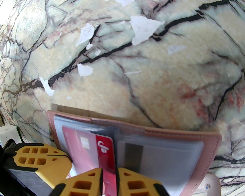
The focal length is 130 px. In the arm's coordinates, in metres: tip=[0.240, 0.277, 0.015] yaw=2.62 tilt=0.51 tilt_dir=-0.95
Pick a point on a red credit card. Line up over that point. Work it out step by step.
Red credit card: at (86, 147)
Where the gripper would land: (115, 161)
Offset right in the image ≈ -0.028 m
Offset up in the image ≈ 0.004 m
Image right, in the arm's axes = (cos(yaw), sin(yaw)) = (cos(2.62), sin(2.62)) = (-0.867, 0.498)
Image up, in the arm's axes = (-sin(yaw), cos(yaw)) = (-0.498, -0.867)
Move = offset right * image right + offset up * image up = -0.028 * (-0.867, 0.498) + 0.004 * (-0.498, -0.867) = (0.022, -0.017) m
Target = tip + move = (0.240, 0.277) + (0.022, -0.017) = (0.262, 0.260) m
Length of the move = sqrt(0.022^2 + (-0.017)^2) = 0.028 m
Lined up already (within 0.02 m)? 0.028 >= 0.02, so no
